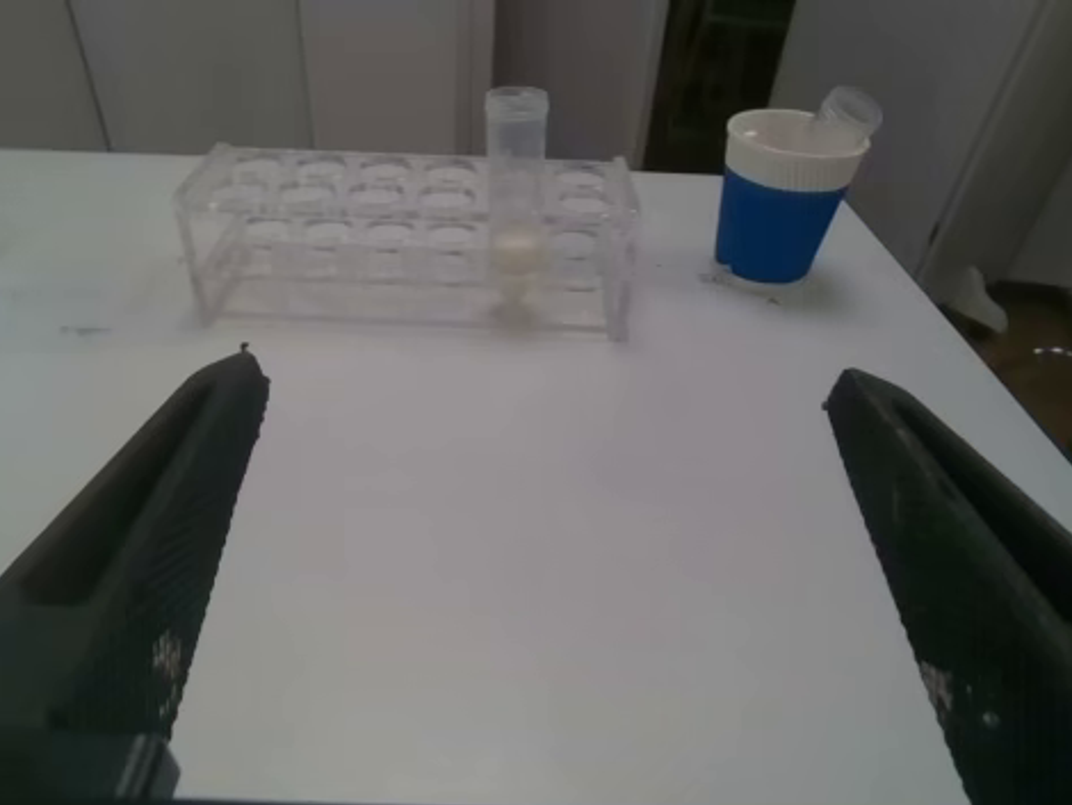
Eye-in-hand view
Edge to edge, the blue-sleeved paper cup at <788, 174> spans 6.6 centimeters.
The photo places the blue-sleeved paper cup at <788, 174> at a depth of 40.2 centimeters.
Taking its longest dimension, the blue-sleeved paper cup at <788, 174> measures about 10.4 centimeters.
